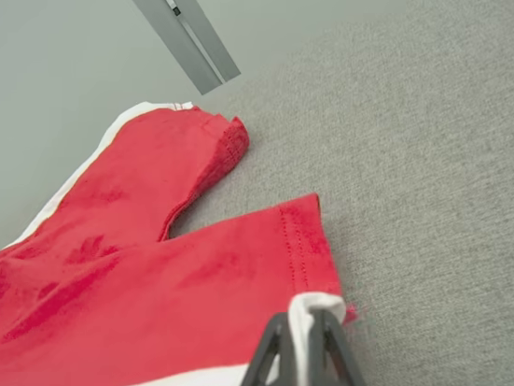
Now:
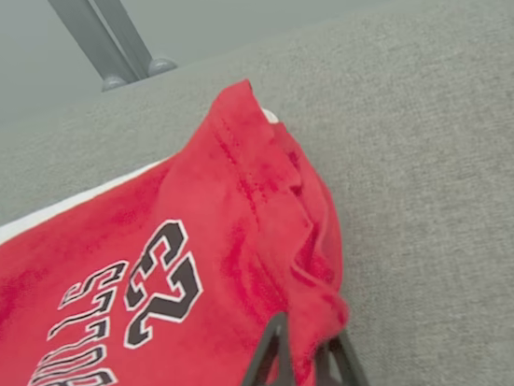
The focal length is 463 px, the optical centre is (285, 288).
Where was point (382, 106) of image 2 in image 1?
[418, 14]
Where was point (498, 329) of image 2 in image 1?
[490, 76]
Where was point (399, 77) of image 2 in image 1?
out of view
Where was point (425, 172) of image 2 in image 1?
[446, 31]
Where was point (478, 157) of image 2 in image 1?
[478, 15]
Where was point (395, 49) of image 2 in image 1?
out of view
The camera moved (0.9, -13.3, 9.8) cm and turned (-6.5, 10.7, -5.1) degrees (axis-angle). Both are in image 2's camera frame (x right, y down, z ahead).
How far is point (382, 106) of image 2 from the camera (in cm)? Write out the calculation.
Same point in image 1: (418, 14)
Lens distortion: small
Corrected for the turn = (418, 14) rotated by (6.5, -10.7, 5.1) degrees = (361, -39)
Parallax in y = -39 - 106 = -145 px
Pixels from centre = -39 - 288 = -327 px
Depth = (focal length · move down - pixels from centre · move ahead) / parallax = (463 · (-13.3) - (-327) · 9.8) / (-145) = (-6157.9 - (-3204.6)) / (-145) = -2953.3 / (-145) = 20.4 cm
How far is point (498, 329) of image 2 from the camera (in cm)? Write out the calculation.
Same point in image 1: (490, 76)
Lens distortion: small
Corrected for the turn = (490, 76) rotated by (6.5, -10.7, 5.1) degrees = (421, 41)
Parallax in y = 41 - 329 = -288 px
Pixels from centre = 41 - 288 = -247 px
Depth = (focal length · move down - pixels from centre · move ahead) / parallax = (463 · (-13.3) - (-247) · 9.8) / (-288) = (-6157.9 - (-2420.6)) / (-288) = -3737.3 / (-288) = 13.0 cm
